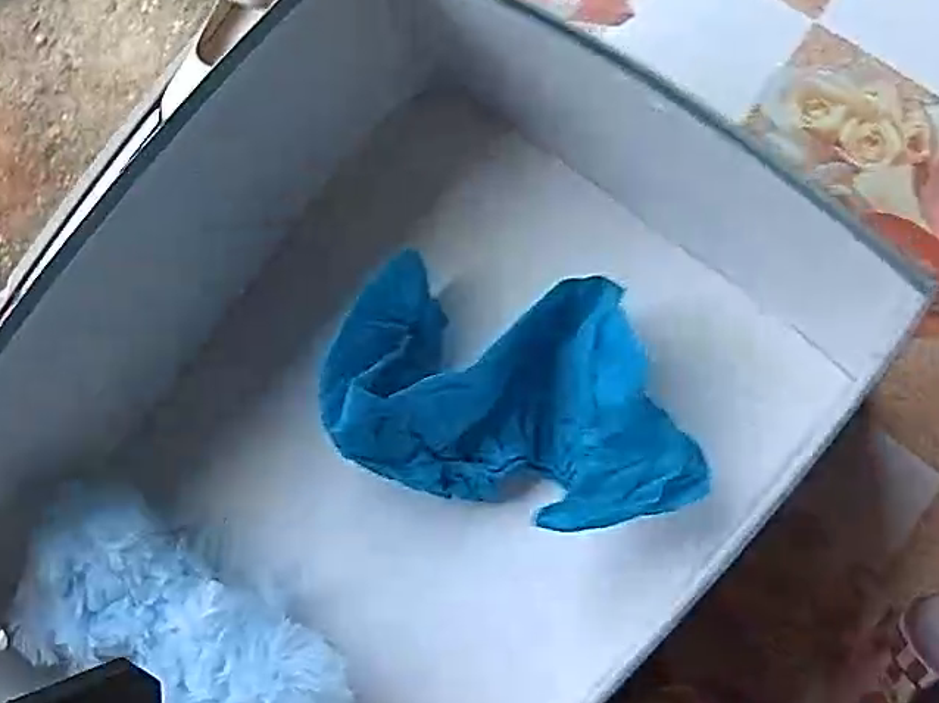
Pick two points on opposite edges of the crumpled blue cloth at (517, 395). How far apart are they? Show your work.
Physical span ≈ 11.1 cm
Endpoints: (318, 368), (671, 416)
Apparent span = √((671 - 318)² + (416 - 368)²) = 356 px
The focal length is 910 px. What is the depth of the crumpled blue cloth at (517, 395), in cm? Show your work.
Distance from the camera = focal length · physical span / apparent span = 910 · 11.1 / 356 = 28.4 cm
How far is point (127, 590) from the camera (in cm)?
29.9
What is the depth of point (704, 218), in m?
0.269
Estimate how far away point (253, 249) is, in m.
0.332
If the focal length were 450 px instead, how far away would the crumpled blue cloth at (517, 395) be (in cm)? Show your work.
Distance from the camera = focal length · physical span / apparent span = 450 · 11.1 / 356 = 14.0 cm
